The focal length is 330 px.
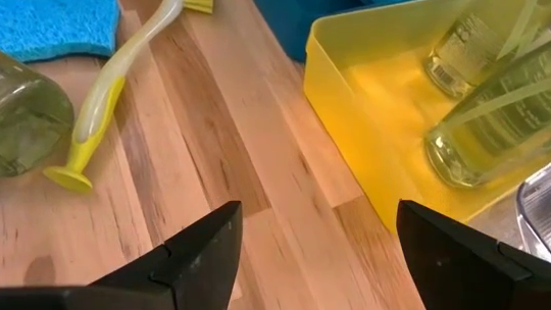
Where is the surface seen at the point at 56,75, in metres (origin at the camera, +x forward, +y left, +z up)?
(0.279, 0.179, 0.065)

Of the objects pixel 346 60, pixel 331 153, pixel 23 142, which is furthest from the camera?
pixel 346 60

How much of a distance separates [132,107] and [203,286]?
0.24 meters

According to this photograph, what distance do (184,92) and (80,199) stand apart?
11.6 centimetres

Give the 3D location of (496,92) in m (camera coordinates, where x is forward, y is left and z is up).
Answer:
(0.241, -0.169, 0.048)

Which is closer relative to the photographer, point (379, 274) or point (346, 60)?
point (379, 274)

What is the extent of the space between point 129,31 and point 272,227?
0.739 ft

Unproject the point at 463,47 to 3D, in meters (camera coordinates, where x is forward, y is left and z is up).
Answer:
(0.305, -0.181, 0.103)

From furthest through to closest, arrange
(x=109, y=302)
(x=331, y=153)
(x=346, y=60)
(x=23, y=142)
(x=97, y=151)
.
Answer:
(x=346, y=60), (x=331, y=153), (x=97, y=151), (x=23, y=142), (x=109, y=302)

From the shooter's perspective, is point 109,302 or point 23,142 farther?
point 23,142

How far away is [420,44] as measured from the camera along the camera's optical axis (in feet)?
1.18

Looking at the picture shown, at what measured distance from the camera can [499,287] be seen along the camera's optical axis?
6.0cm

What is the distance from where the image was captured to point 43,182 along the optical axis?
23.8cm

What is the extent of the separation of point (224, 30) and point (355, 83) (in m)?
0.14

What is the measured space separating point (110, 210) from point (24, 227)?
0.05m

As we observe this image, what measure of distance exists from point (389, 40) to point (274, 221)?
0.716ft

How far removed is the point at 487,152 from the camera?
257 millimetres

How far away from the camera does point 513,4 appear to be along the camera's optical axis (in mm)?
260

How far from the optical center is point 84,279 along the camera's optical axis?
214mm

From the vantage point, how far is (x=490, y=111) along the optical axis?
246 mm

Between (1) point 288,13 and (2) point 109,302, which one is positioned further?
(1) point 288,13

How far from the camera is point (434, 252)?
8.2 cm

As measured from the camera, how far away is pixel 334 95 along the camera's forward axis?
0.26 m
